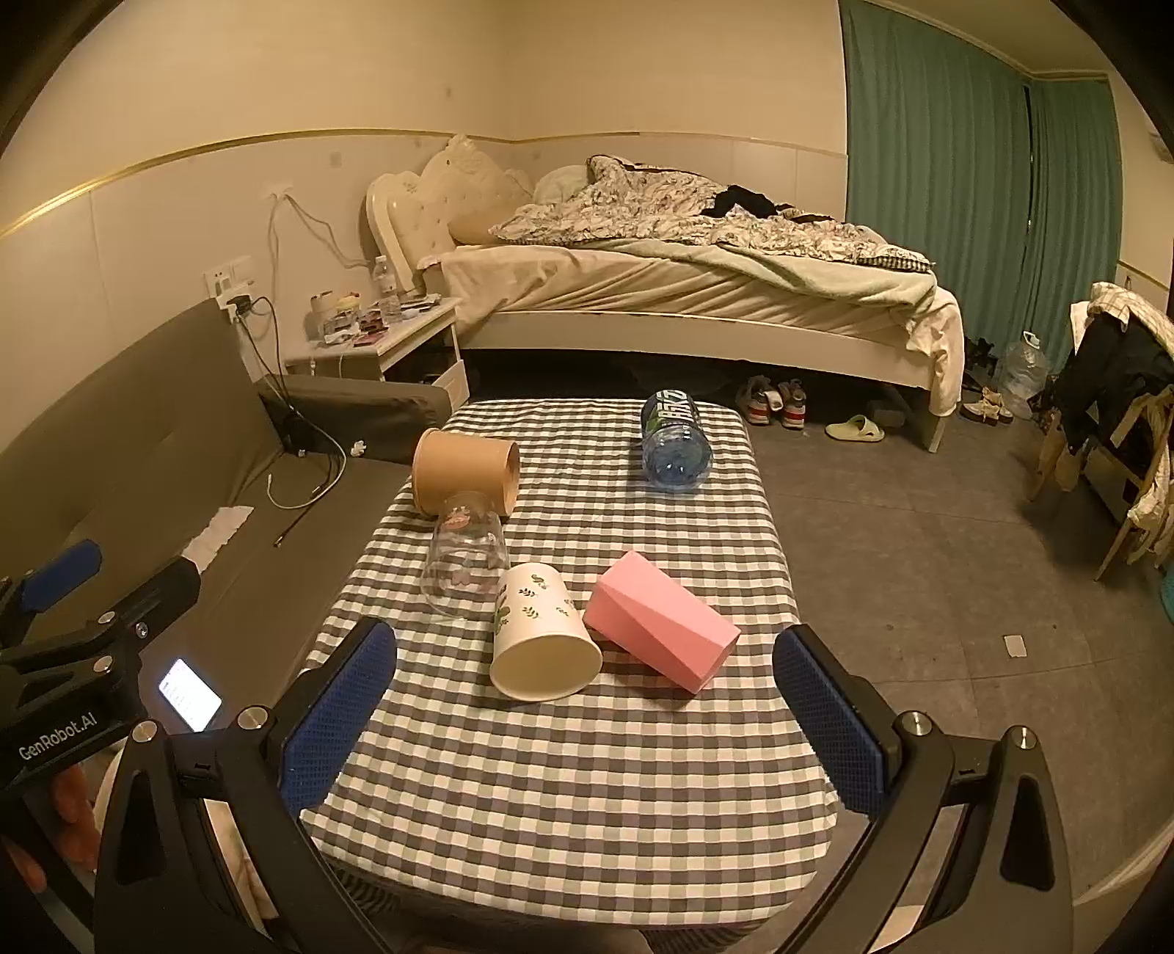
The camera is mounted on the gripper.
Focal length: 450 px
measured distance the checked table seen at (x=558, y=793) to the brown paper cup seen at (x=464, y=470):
27.8 centimetres.
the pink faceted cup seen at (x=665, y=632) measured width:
5.7 centimetres.
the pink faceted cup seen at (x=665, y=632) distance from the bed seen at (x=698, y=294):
128.8 centimetres.
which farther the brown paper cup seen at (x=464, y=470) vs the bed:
The bed.
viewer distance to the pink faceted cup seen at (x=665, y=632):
27.7 centimetres.
